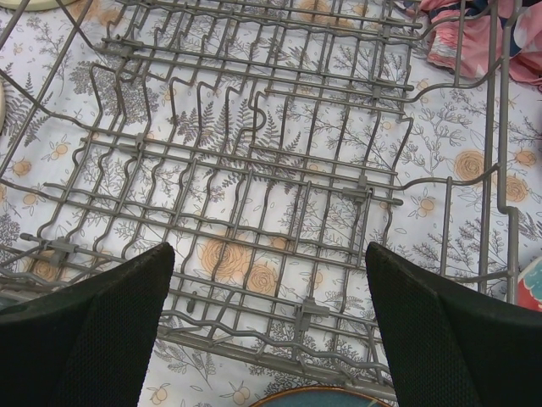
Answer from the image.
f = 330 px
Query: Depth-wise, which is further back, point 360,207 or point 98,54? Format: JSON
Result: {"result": "point 98,54"}
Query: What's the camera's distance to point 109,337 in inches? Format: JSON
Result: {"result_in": 3.6}
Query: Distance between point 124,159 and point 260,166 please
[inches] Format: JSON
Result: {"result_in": 5.6}
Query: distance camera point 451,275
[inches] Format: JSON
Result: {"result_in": 11.9}
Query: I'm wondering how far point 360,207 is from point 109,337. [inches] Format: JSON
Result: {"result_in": 10.1}
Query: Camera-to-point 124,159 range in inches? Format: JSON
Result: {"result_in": 13.6}
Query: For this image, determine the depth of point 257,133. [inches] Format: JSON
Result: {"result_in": 13.8}
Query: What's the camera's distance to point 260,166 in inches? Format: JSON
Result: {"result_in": 13.4}
